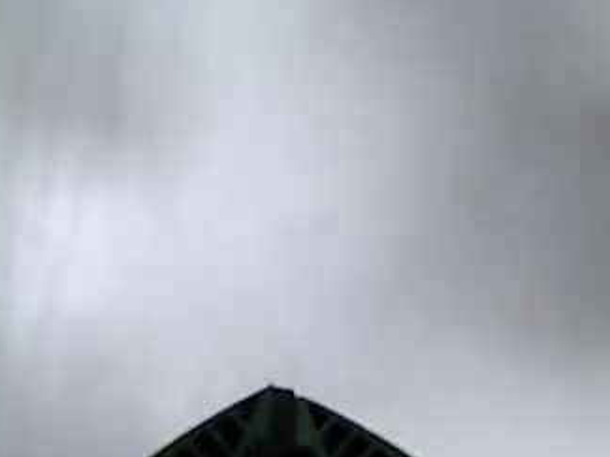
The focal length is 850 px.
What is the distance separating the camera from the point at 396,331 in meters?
0.168

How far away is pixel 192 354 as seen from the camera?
17.2 cm

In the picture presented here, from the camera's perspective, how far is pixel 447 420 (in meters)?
0.176

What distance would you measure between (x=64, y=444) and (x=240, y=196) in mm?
69

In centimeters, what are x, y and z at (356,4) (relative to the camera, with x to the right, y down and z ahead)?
(0.9, -3.8, 14.6)

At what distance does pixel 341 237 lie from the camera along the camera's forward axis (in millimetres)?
162

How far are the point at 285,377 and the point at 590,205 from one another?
69 millimetres

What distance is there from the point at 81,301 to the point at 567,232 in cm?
9.5

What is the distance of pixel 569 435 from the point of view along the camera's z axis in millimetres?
176

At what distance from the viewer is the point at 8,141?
0.157 m

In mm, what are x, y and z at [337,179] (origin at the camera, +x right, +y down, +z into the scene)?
(6, -9, 158)

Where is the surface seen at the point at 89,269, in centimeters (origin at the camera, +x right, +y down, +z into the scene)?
(-4.2, 0.8, 16.6)

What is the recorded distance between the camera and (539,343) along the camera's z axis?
16.8 centimetres

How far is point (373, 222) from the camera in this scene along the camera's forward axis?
0.526ft

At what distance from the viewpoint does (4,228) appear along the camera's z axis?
0.536 feet

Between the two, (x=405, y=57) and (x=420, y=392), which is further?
(x=420, y=392)

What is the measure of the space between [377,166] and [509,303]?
0.127 feet

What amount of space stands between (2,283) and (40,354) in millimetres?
17

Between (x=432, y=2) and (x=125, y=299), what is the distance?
80 millimetres

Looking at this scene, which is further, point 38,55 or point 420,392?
point 420,392

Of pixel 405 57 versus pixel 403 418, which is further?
pixel 403 418
